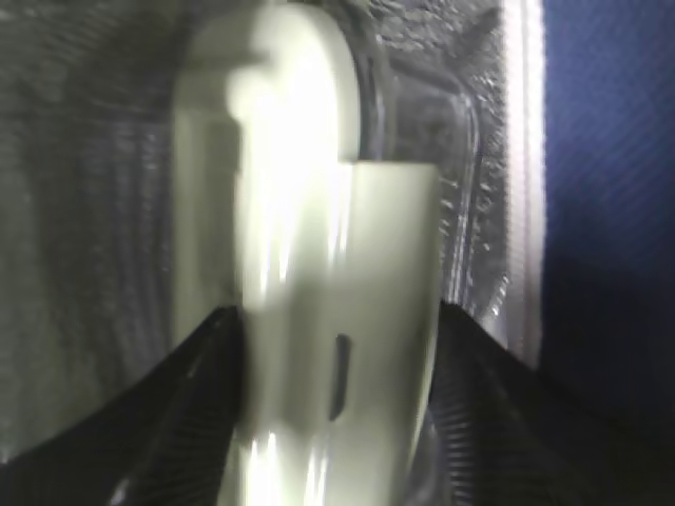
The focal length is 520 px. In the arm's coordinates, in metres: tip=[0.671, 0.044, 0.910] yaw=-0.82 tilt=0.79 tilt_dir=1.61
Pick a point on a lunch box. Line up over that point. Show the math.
Lunch box: at (307, 211)
Spot straight below the gripper: (335, 342)
Offset right in the picture ~ 0.012 m (measured parallel to the ground, though from here the point appears left of the landing spot)
Offset up in the picture ~ 0.028 m
Picture right, in the arm's axes = (cos(yaw), sin(yaw)) = (cos(-0.82), sin(-0.82)) = (0.682, -0.731)
Picture up, in the arm's axes = (-sin(yaw), cos(yaw)) = (0.731, 0.682)
Move = offset right * picture right + offset up * picture up = 0.012 * (0.682, -0.731) + 0.028 * (0.731, 0.682) = (0.029, 0.010) m
Goal = tip + move = (0.671, 0.044) + (0.029, 0.010) = (0.700, 0.054) m
Distance to move = sqrt(0.029**2 + 0.010**2) = 0.031 m
Already lined up (within 0.02 m)? 0.031 >= 0.02, so no
